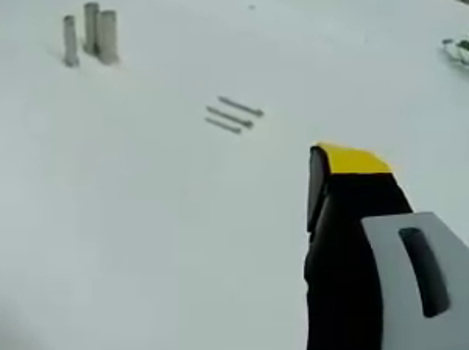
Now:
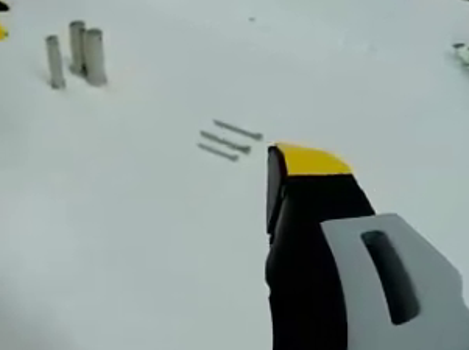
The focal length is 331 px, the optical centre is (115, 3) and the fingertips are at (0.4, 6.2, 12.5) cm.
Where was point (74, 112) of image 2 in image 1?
[86, 89]
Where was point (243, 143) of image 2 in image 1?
[245, 118]
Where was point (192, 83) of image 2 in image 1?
[197, 63]
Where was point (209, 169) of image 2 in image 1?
[216, 142]
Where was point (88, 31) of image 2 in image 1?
[102, 13]
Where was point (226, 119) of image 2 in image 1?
[230, 96]
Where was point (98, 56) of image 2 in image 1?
[111, 36]
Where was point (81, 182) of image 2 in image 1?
[98, 152]
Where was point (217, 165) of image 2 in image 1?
[222, 138]
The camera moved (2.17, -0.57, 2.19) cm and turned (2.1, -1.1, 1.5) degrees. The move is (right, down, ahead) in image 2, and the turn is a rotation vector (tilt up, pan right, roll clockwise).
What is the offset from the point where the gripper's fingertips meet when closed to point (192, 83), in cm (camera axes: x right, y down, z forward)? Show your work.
Same point in image 1: (197, 63)
Lens distortion: small
Without the rotation = (197, 63) rotated by (-2.1, 1.1, -1.5) degrees = (206, 74)
Shift in x = 206 - 192 = 14 px
Pixels from centre = 206 - 115 = 91 px
Depth = (focal length · move right - pixels from centre · move ahead) / shift = (331 · 2.17 - 91 · 2.19) / 14 = (718.27 - 199.29) / 14 = 518.98 / 14 = 37.1 cm
Right of the camera ≈ 9.0 cm
Down from the camera ≈ 9.3 cm
From the fingertips = (right, down, depth) - fingertips = (9.0, 9.3, 37.1) - (0.4, 6.2, 12.5) = (8.6, 3.1, 24.6) cm
Between the fingers? no
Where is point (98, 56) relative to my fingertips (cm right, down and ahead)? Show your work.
Same point in image 1: (111, 36)
Lens distortion: small
Without the rotation = (111, 36) rotated by (-2.1, 1.1, -1.5) degrees = (118, 48)
Shift in x = 118 - 98 = 20 px
Pixels from centre = 118 - 115 = 3 px
Depth = (focal length · move right - pixels from centre · move ahead) / shift = (331 · 2.17 - 3 · 2.19) / 20 = (718.27 - 6.57) / 20 = 711.7 / 20 = 35.6 cm
Right of the camera = (x - centre x) · depth / focal length = (98 - 115) · 35.6 / 331 = -1.8 cm
Down from the camera = (y - centre y) · depth / focal length = (56 - 3) · 35.6 / 331 = 5.7 cm
From the fingertips = (right, down, depth) - fingertips = (-1.8, 5.7, 35.6) - (0.4, 6.2, 12.5) = (-2.2, -0.5, 23.1) cm
Between the fingers? no
